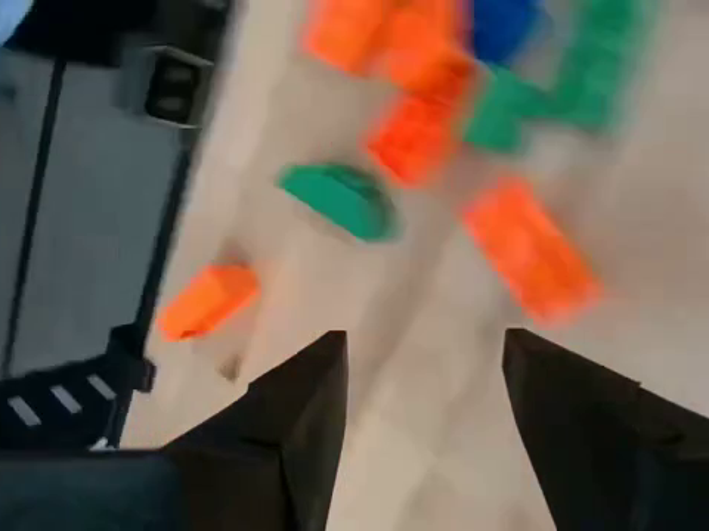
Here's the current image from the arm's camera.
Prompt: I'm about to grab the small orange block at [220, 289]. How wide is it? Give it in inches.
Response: approximately 1.2 inches

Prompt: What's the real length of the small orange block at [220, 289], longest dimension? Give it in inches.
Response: approximately 2.8 inches

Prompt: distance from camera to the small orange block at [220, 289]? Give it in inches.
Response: approximately 11.6 inches

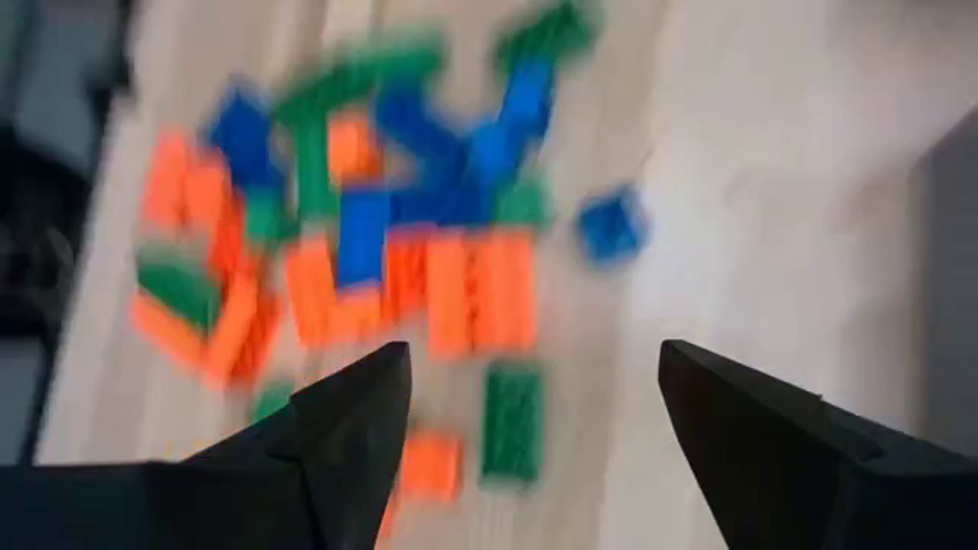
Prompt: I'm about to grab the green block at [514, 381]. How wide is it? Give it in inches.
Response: approximately 1.2 inches

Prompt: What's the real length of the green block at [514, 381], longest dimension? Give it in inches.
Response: approximately 2.4 inches

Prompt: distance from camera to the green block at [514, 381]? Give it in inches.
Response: approximately 10.5 inches

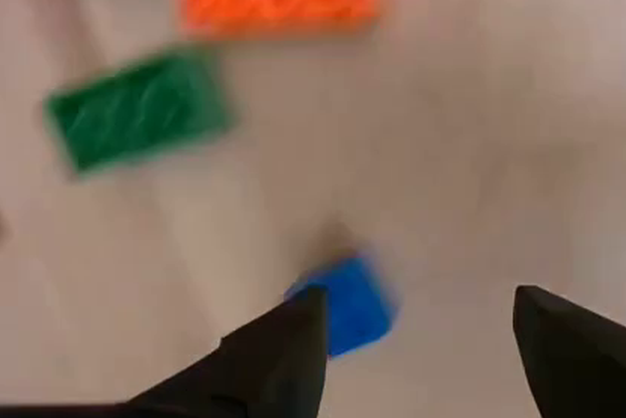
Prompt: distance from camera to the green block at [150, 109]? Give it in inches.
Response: approximately 6.6 inches

